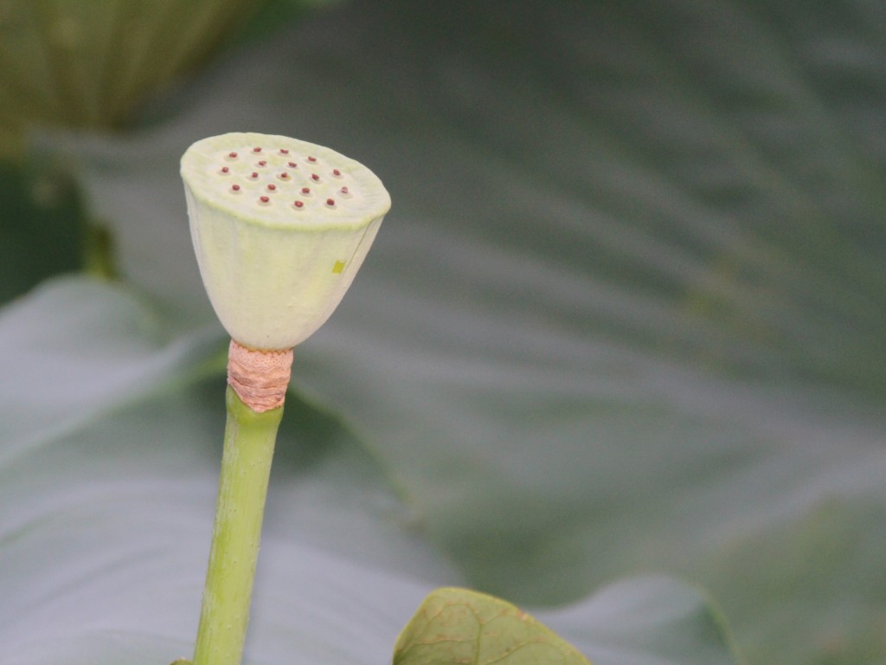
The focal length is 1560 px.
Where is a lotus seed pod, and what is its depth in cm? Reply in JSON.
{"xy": [278, 232], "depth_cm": 48.5}
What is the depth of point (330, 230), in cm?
49.0
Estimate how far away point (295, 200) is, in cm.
49.8
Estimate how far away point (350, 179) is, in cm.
52.2
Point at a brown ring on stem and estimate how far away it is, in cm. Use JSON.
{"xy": [259, 376], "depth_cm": 52.4}
